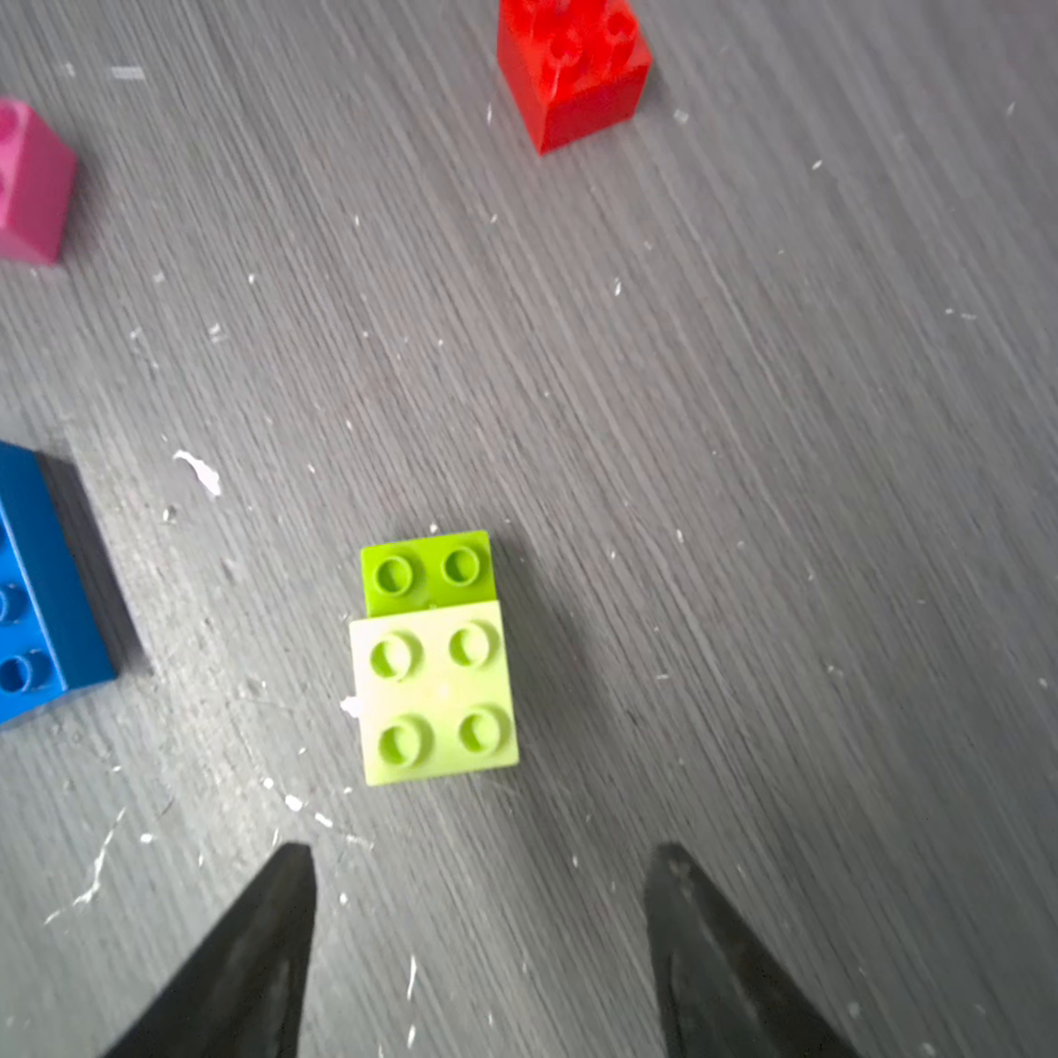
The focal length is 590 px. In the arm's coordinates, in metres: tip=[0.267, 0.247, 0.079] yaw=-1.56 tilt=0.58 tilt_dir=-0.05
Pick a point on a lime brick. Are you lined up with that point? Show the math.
Lime brick: at (428, 572)
Where the gripper would land: (495, 765)
Error right in the picture ≈ -0.018 m
Error up in the picture ≈ 0.046 m
Picture right, in the arm's axes = (cos(yaw), sin(yaw)) = (cos(-1.56), sin(-1.56)) = (0.011, -1.000)
Picture up, in the arm's axes = (-sin(yaw), cos(yaw)) = (1.000, 0.011)
Move = error right × picture right + error up × picture up = -0.018 × (0.011, -1.000) + 0.046 × (1.000, 0.011) = (0.046, 0.019) m
Goal = tip + move = (0.267, 0.247) + (0.046, 0.019) = (0.313, 0.266) m
Distance to move = √(0.046² + 0.019²) = 0.050 m
Lined up (within 0.02 m)? 0.050 ≥ 0.02, so no
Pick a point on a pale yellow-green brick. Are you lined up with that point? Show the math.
Pale yellow-green brick: at (436, 696)
Where the gripper would land: (495, 765)
Error right in the picture ≈ -0.014 m
Error up in the picture ≈ 0.022 m
Picture right, in the arm's axes = (cos(yaw), sin(yaw)) = (cos(-1.56), sin(-1.56)) = (0.011, -1.000)
Picture up, in the arm's axes = (-sin(yaw), cos(yaw)) = (1.000, 0.011)
Move = error right × picture right + error up × picture up = -0.014 × (0.011, -1.000) + 0.022 × (1.000, 0.011) = (0.022, 0.014) m
Goal = tip + move = (0.267, 0.247) + (0.022, 0.014) = (0.289, 0.261) m
Distance to move = √(0.022² + 0.014²) = 0.026 m
Lined up (within 0.02 m)? 0.026 ≥ 0.02, so no
